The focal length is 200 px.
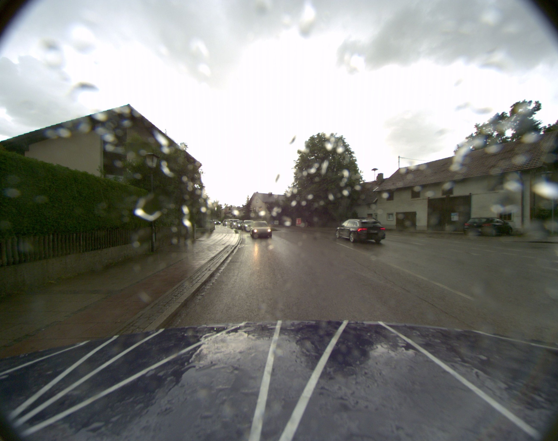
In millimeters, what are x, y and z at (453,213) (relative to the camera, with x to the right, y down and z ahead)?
(17723, -937, 19997)

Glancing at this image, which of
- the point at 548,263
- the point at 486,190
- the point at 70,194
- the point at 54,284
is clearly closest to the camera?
the point at 54,284

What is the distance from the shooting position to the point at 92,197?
542cm

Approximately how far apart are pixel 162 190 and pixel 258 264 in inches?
221

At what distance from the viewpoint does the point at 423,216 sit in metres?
22.5

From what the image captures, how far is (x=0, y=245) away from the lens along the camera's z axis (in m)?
3.57

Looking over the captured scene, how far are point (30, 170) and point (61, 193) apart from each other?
0.67 meters

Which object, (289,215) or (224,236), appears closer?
(224,236)

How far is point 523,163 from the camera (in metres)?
16.3

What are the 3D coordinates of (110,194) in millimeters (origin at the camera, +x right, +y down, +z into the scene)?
(-5256, -888, 6078)

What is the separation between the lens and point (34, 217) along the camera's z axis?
4052 millimetres

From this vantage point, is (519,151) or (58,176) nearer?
(58,176)

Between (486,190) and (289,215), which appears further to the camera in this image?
(289,215)

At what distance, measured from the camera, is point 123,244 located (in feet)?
22.3

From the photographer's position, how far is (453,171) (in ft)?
68.9

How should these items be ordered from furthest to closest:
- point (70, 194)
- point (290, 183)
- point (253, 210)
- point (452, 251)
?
point (253, 210)
point (290, 183)
point (452, 251)
point (70, 194)

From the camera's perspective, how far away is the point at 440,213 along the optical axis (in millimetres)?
20958

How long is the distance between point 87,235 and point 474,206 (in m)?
27.2

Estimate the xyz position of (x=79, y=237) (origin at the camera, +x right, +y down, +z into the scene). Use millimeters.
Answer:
(-5189, 375, 5064)

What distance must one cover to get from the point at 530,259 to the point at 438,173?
1887 centimetres

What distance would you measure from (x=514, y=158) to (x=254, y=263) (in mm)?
24966

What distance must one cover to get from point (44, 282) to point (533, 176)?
29103 millimetres

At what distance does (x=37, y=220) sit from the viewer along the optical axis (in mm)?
4128
